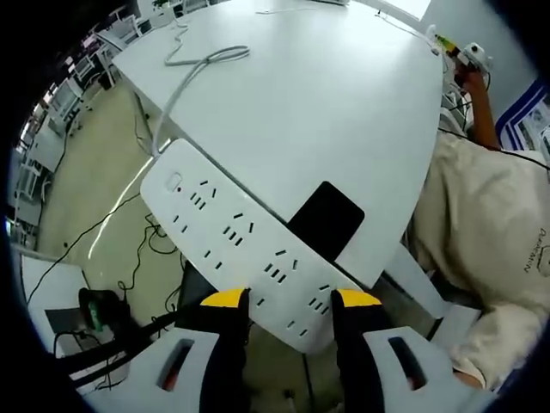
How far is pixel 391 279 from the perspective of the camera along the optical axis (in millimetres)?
233

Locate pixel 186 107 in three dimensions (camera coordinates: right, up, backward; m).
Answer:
(-0.126, 0.124, -0.175)

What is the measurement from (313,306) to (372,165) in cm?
14.4

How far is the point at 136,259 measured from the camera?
0.771 meters

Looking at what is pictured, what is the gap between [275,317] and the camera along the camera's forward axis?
11.7 cm

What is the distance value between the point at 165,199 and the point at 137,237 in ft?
3.487

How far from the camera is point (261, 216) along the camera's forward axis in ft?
0.438

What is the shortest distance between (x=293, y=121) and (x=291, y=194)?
82 millimetres

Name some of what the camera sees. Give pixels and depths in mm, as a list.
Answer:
- worktop [327,104]: 188 mm
- switch [177,181]: 137 mm
- white strip [236,237]: 129 mm

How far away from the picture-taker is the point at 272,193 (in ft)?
0.501

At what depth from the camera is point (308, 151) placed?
0.166 meters

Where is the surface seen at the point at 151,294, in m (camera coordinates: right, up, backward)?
(-0.789, -0.512, -0.732)

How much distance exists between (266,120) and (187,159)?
0.294 feet

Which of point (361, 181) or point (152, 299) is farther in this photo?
point (152, 299)

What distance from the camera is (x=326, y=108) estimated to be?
7.29 inches

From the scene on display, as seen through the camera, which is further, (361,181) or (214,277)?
(361,181)

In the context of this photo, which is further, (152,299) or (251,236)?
(152,299)

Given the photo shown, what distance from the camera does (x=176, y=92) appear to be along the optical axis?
0.590 ft
